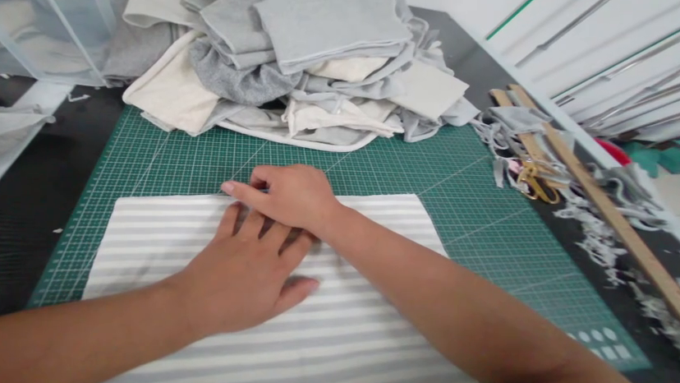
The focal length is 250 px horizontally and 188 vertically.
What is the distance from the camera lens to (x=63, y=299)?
192 millimetres

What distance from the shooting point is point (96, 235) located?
219 millimetres

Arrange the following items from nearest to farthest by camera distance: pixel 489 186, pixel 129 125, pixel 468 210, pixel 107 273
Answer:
1. pixel 107 273
2. pixel 129 125
3. pixel 468 210
4. pixel 489 186

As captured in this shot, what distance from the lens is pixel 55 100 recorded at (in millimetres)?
245

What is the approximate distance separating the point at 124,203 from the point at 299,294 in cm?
22.0

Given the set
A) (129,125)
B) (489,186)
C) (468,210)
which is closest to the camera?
(129,125)

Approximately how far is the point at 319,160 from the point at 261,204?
0.146 metres

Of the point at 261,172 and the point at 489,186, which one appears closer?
the point at 261,172

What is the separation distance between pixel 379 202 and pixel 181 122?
0.979 feet

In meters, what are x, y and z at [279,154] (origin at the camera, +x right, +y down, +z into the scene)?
(-0.085, -0.070, 0.346)

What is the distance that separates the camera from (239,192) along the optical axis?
0.251 metres

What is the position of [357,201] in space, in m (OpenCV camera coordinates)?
(0.021, 0.015, 0.357)

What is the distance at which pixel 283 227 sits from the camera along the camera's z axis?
272 millimetres

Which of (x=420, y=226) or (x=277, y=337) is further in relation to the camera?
(x=420, y=226)

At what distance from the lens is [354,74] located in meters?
0.320

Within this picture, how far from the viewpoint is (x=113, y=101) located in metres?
0.286

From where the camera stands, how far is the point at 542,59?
1.212 metres

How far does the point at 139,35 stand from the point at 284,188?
33.4 centimetres

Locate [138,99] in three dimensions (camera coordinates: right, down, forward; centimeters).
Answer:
(-26.3, -15.9, 26.4)

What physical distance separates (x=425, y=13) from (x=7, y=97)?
1.215 metres

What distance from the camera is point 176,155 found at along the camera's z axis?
11.25 inches

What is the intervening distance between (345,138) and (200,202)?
24.1cm

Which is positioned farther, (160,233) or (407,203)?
(407,203)
